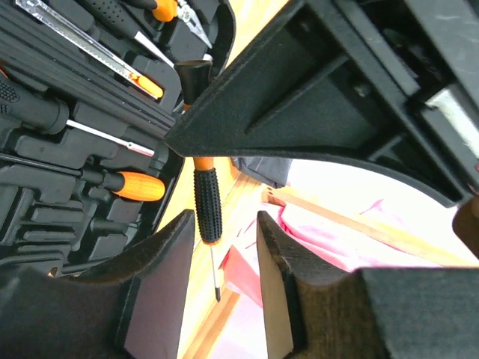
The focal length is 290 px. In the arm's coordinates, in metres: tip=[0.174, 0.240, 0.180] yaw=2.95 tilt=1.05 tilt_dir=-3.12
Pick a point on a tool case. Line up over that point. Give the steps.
Tool case: pixel (63, 224)
Going straight down, the gripper lands at: (217, 212)
Offset right in the image ≈ -0.020 m
Offset up in the image ≈ -0.071 m
Image right, in the arm's axes = (cos(yaw), sin(yaw)) = (cos(2.95), sin(2.95)) = (-0.982, 0.190)
Image up, in the arm's axes = (-sin(yaw), cos(yaw)) = (-0.190, -0.982)
Move = offset right × image right + offset up × image up = -0.020 × (-0.982, 0.190) + (-0.071) × (-0.190, -0.982) = (0.033, 0.066) m
New position = tip + move = (0.174, 0.240) + (0.033, 0.066) = (0.207, 0.306) m
Length of the move = √(0.033² + 0.066²) = 0.074 m
Lined up already (within 0.02 m)? 0.074 ≥ 0.02, so no
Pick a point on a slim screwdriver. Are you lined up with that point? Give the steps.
Slim screwdriver: pixel (108, 11)
Going straight down, the gripper lands at: (217, 212)
Offset right in the image ≈ 0.070 m, ignoring height (the point only appears left of the landing spot because of the viewpoint)
Offset up in the image ≈ 0.071 m
Image right, in the arm's axes = (cos(yaw), sin(yaw)) = (cos(2.95), sin(2.95)) = (-0.982, 0.190)
Image up, in the arm's axes = (-sin(yaw), cos(yaw)) = (-0.190, -0.982)
Move = offset right × image right + offset up × image up = 0.070 × (-0.982, 0.190) + 0.071 × (-0.190, -0.982) = (-0.082, -0.056) m
New position = tip + move = (0.174, 0.240) + (-0.082, -0.056) = (0.092, 0.184) m
Length of the move = √((-0.082)² + (-0.056)²) = 0.099 m
Lined up (within 0.02 m)? 0.099 ≥ 0.02, so no
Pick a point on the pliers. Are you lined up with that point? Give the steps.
Pliers: pixel (174, 11)
Going straight down, the gripper lands at: (217, 212)
Offset right in the image ≈ 0.131 m, ignoring height (the point only appears left of the landing spot because of the viewpoint)
Offset up in the image ≈ 0.062 m
Image right, in the arm's axes = (cos(yaw), sin(yaw)) = (cos(2.95), sin(2.95)) = (-0.982, 0.190)
Image up, in the arm's axes = (-sin(yaw), cos(yaw)) = (-0.190, -0.982)
Move = offset right × image right + offset up × image up = 0.131 × (-0.982, 0.190) + 0.062 × (-0.190, -0.982) = (-0.140, -0.036) m
New position = tip + move = (0.174, 0.240) + (-0.140, -0.036) = (0.034, 0.204) m
Length of the move = √((-0.140)² + (-0.036)²) = 0.145 m
Lined up (within 0.02 m)? 0.145 ≥ 0.02, so no
